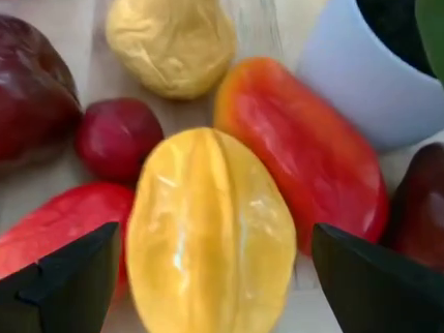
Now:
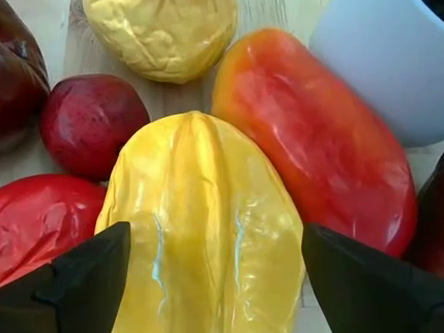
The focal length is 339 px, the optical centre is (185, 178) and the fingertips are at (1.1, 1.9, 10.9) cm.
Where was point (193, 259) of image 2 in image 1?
[207, 249]
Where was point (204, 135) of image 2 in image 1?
[214, 149]
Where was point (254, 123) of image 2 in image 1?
[250, 136]
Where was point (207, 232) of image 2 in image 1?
[221, 230]
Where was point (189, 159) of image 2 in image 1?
[204, 170]
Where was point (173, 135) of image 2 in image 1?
[189, 150]
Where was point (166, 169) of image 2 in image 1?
[184, 178]
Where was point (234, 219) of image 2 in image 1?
[239, 218]
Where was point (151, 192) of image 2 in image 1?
[173, 198]
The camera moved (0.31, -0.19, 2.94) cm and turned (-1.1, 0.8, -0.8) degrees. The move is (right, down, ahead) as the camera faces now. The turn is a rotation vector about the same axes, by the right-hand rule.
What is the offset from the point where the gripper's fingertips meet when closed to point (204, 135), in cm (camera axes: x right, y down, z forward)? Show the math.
Same point in image 1: (214, 149)
Lens distortion: small
With the camera's turn undone = (214, 149) rotated by (1.1, -0.8, 0.8) degrees = (210, 143)
Shift in y = 143 - 135 = 8 px, too small to triangulate
Depth ≈ 11.5 cm
Right of the camera = (x - centre x) * depth / focal length = (204 - 185) * 11.5 / 339 = 0.6 cm
Down from the camera = (y - centre y) * depth / focal length = (135 - 178) * 11.5 / 339 = -1.5 cm
Offset = (right, down, depth) - fingertips = (0.6, -1.5, 11.5) - (1.1, 1.9, 10.9) = (-0.5, -3.4, 0.6) cm
Between the fingers? no
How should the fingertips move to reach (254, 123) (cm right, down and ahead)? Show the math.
Same point in image 1: (250, 136)
Lens distortion: small
With the camera's turn undone = (250, 136) rotated by (1.1, -0.8, 0.8) degrees = (246, 130)
Shift in x = 246 - 254 = -8 px, too small to triangulate
Depth ≈ 13.5 cm
Right of the camera = (x - centre x) * depth / focal length = (254 - 185) * 13.5 / 339 = 2.7 cm
Down from the camera = (y - centre y) * depth / focal length = (123 - 178) * 13.5 / 339 = -2.2 cm
Offset = (right, down, depth) - fingertips = (2.7, -2.2, 13.5) - (1.1, 1.9, 10.9) = (1.6, -4.1, 2.6) cm
Between the fingers? no
